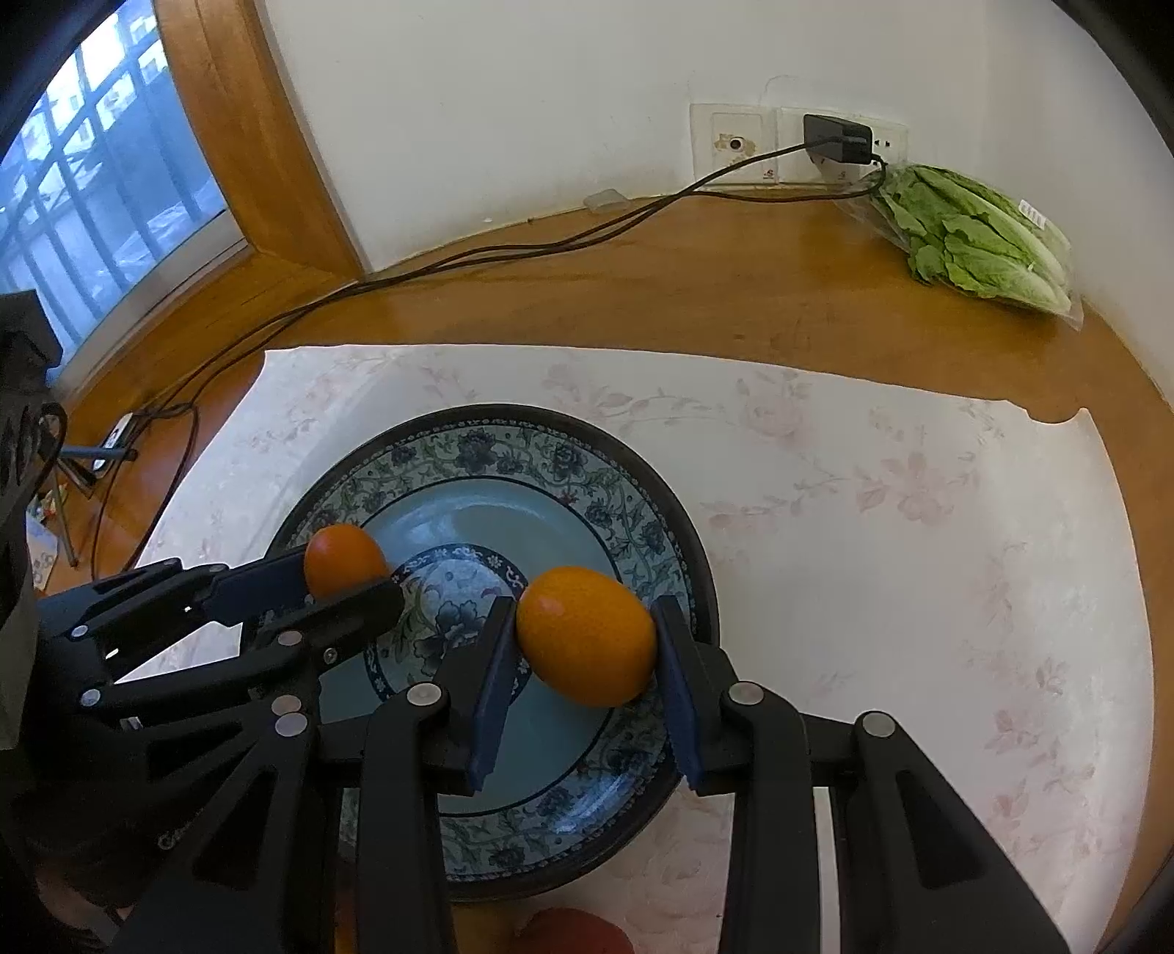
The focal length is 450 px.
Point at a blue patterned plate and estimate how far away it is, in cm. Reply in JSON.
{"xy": [478, 498], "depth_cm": 17.2}
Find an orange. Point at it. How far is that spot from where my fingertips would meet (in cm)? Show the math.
Where the fingertips would meet: at (589, 617), depth ≈ 12.9 cm
Orange: at (585, 630), depth ≈ 9.9 cm
Ahead = object depth - fingertip depth = 9.9 - 12.9 = -3.0 cm
Right of the fingertips ≈ -0.1 cm
Down from the fingertips ≈ -0.5 cm
Total distance = √(ahead² + right² + down²) = √((-3.0)² + (-0.1)² + (-0.5)²) = 3.0 cm
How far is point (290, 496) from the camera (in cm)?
20.1
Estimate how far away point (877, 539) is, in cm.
14.0
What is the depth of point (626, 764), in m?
0.107
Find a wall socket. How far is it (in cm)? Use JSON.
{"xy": [727, 133], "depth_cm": 31.0}
